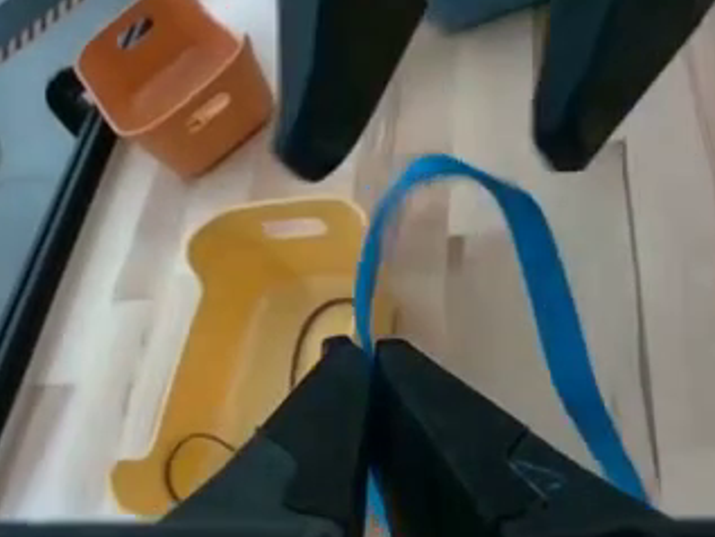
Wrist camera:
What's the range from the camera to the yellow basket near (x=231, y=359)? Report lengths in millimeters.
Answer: 377 mm
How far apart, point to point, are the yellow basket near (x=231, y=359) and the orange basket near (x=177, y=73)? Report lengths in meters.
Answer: 0.277 m
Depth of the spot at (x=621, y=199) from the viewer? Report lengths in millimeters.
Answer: 348 mm
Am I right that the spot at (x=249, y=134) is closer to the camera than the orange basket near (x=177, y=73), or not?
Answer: Yes
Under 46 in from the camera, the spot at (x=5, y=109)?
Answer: No
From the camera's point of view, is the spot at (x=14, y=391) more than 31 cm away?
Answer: Yes
